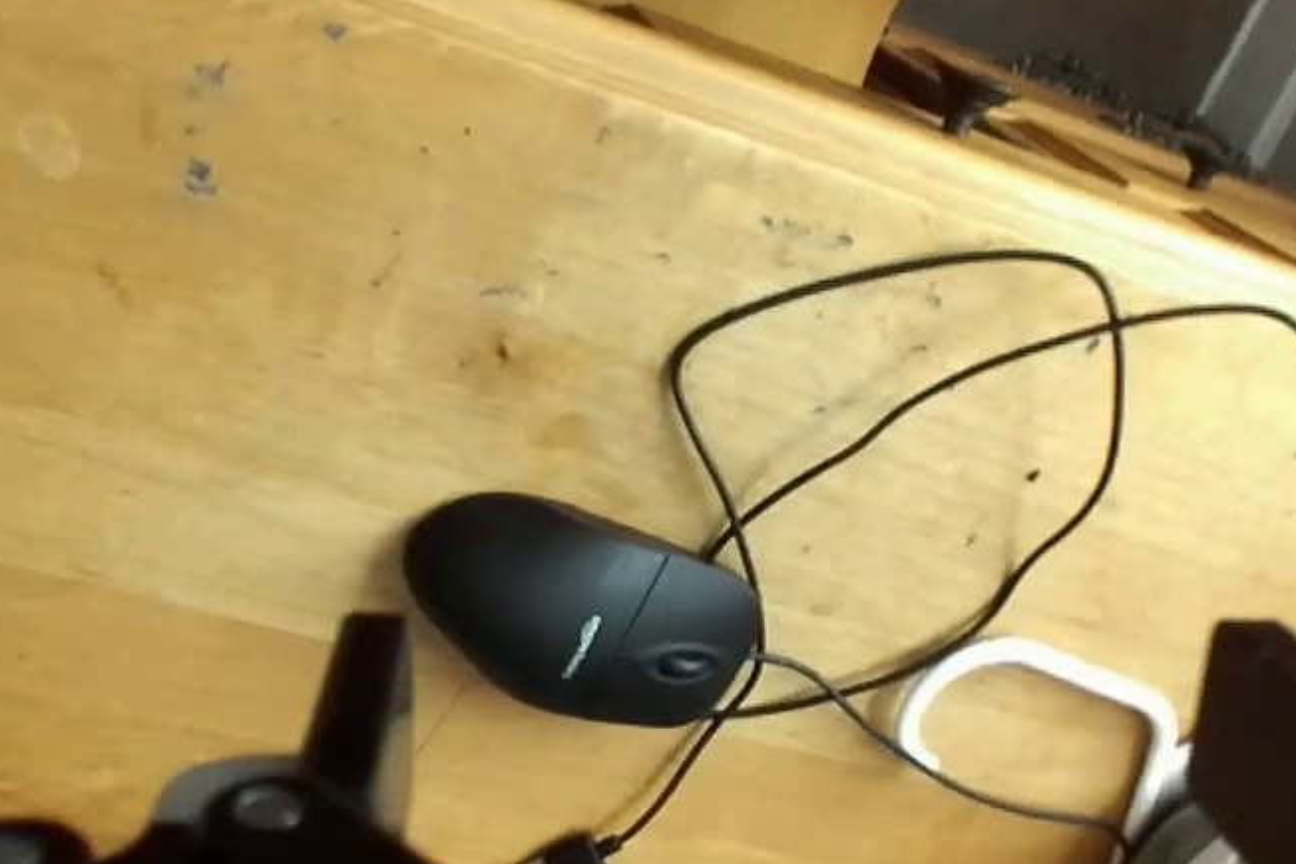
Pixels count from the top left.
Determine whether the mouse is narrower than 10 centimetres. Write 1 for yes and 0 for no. 1
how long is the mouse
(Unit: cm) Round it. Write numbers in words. eleven centimetres
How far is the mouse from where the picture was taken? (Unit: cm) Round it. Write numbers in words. forty-one centimetres
